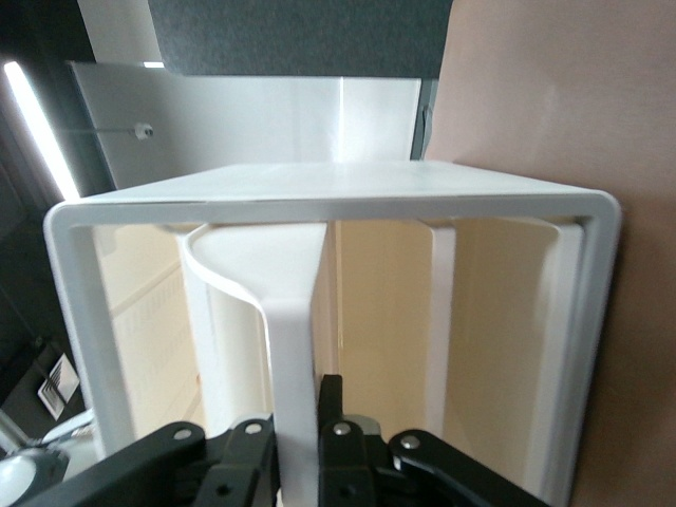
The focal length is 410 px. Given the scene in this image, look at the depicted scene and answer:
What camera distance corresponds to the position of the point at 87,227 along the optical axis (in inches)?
8.59

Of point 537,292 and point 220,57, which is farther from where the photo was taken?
point 220,57

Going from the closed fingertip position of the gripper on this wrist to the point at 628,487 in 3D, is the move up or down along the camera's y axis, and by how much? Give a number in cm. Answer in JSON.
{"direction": "down", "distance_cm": 5.5}

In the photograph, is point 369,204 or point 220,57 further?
point 220,57

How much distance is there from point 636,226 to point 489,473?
6.71 inches

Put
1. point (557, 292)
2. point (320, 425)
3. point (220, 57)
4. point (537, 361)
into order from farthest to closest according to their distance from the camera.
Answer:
point (220, 57)
point (537, 361)
point (557, 292)
point (320, 425)

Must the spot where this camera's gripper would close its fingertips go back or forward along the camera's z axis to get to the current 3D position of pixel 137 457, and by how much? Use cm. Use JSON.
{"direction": "back", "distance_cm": 6.2}

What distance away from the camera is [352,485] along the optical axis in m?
0.087

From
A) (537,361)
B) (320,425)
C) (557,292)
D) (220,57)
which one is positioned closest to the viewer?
(320,425)

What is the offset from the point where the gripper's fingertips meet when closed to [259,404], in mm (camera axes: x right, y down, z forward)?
(-38, 24, 77)

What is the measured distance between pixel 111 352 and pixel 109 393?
25 millimetres

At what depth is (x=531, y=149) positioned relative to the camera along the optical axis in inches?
12.36

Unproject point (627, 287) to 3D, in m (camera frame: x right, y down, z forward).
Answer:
(0.149, 0.015, 0.211)

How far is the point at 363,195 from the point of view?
0.680 ft

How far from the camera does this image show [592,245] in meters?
0.211

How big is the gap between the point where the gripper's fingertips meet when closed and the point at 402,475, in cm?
6.4

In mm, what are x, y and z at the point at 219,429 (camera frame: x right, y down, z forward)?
(-74, 103, 246)

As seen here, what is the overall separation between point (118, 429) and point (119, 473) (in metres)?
0.188

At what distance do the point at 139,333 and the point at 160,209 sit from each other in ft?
0.363

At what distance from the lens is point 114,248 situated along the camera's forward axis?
0.244 metres

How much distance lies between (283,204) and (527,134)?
0.732 feet

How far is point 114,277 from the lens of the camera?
0.245 metres

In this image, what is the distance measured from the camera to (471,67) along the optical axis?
45.8 centimetres

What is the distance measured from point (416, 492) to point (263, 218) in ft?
0.468

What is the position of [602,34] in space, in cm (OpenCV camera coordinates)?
(15.0, -12.9, 23.3)

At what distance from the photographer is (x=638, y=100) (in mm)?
204

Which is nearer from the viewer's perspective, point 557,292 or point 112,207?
point 112,207
